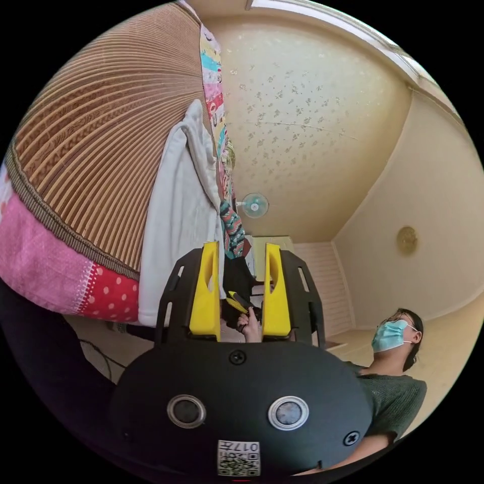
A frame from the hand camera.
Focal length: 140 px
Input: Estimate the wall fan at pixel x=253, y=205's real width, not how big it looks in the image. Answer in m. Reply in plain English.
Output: I'd estimate 0.42 metres.
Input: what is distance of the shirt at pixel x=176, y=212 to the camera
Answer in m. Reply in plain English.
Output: 0.32 metres or so.
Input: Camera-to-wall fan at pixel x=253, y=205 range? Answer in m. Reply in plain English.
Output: 2.10 metres from the camera.
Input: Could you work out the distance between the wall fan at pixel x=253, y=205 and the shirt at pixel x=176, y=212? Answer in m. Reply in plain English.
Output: Just about 1.89 metres.
